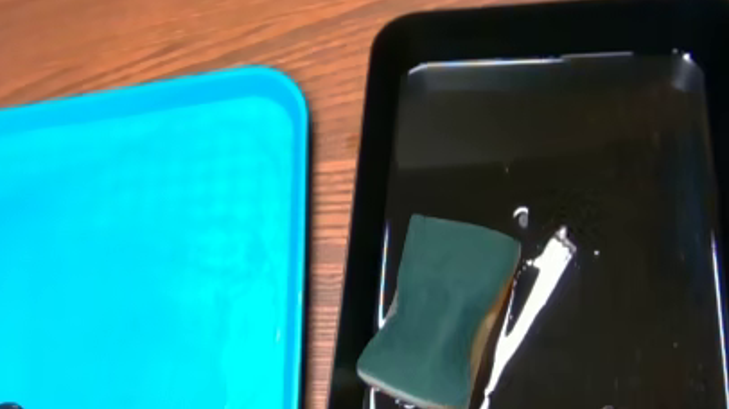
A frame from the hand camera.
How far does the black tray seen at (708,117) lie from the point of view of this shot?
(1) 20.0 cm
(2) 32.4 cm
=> 2
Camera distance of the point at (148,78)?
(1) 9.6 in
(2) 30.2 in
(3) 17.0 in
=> 3
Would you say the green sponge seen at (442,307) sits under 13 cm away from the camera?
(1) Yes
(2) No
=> 2
